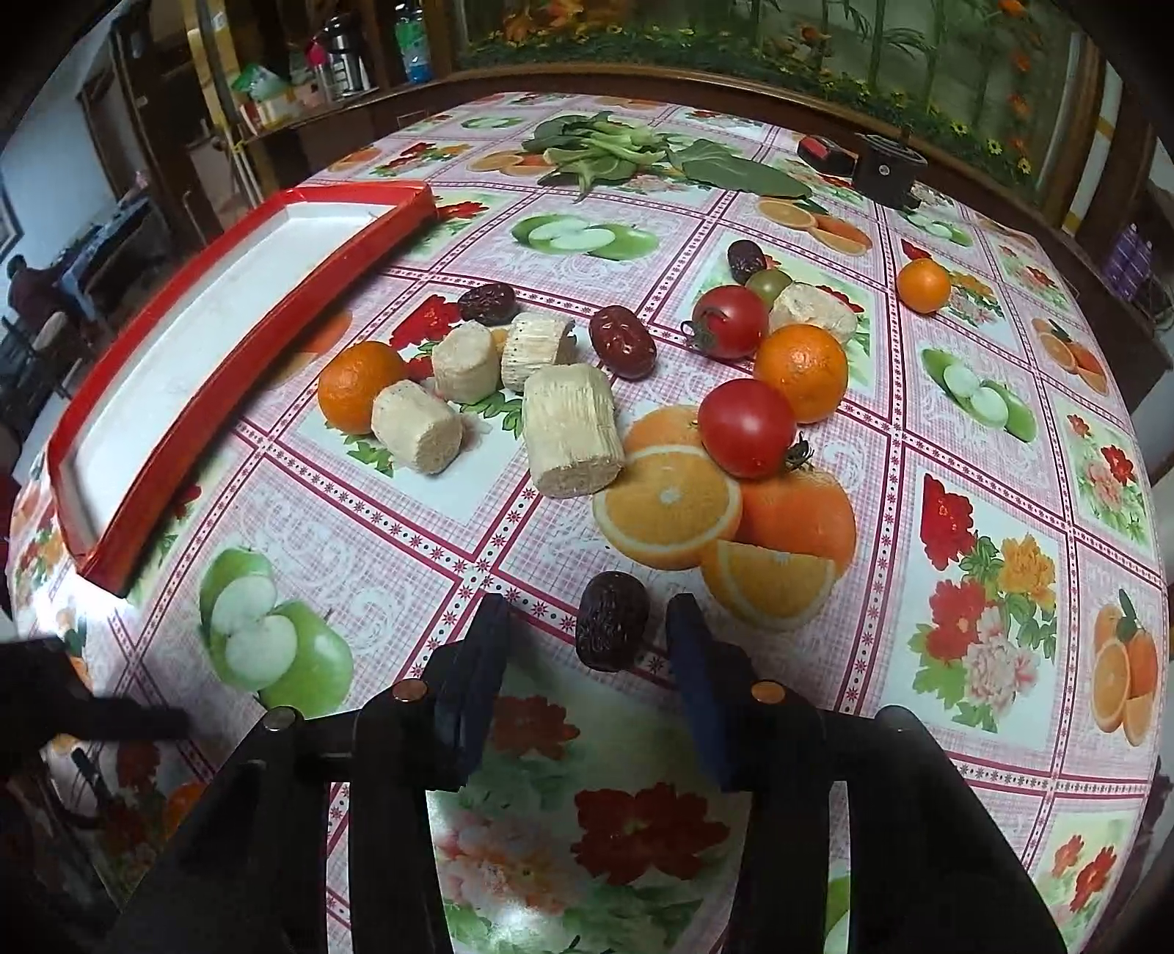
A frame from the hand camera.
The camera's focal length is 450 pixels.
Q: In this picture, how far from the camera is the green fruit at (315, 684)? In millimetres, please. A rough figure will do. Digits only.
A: 115
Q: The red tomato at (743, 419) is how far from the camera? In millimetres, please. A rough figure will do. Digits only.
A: 130
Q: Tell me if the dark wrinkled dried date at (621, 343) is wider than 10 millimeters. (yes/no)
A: yes
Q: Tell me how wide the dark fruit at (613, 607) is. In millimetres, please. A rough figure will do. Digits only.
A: 17
